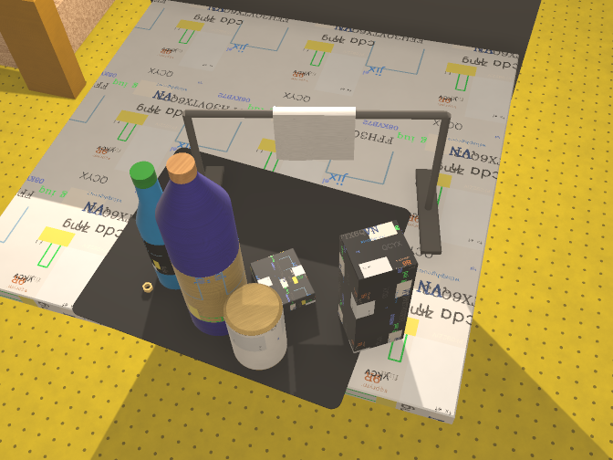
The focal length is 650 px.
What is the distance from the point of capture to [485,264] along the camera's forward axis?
2055 millimetres

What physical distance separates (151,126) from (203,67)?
0.564 feet

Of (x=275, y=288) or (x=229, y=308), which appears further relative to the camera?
(x=275, y=288)

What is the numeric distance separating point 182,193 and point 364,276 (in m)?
0.22

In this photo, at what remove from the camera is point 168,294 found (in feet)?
3.10

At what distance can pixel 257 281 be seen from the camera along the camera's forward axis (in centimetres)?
92.4

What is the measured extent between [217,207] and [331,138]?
0.23m

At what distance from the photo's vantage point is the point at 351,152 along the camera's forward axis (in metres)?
0.90

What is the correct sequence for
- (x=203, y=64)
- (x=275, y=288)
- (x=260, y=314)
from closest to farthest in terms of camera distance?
(x=260, y=314), (x=275, y=288), (x=203, y=64)

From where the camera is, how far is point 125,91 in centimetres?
120.6

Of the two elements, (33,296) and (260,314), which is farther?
(33,296)

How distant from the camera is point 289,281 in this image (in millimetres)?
922

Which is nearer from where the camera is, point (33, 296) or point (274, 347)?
point (274, 347)

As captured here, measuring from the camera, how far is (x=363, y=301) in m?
0.77

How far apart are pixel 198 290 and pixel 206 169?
12.55 inches

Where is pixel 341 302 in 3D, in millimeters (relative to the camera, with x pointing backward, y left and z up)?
(-869, -47, -97)

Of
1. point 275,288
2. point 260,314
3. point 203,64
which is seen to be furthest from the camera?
point 203,64

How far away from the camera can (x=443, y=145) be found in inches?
35.00

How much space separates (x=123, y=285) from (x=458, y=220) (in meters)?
0.52

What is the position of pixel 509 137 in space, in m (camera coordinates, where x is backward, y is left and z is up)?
(-2.367, -0.731, 0.333)

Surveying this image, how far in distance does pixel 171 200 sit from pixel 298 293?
27.9 centimetres

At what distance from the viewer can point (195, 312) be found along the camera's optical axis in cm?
86.2

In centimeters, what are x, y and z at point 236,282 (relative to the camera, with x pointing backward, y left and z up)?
(-82.5, 8.9, -6.7)
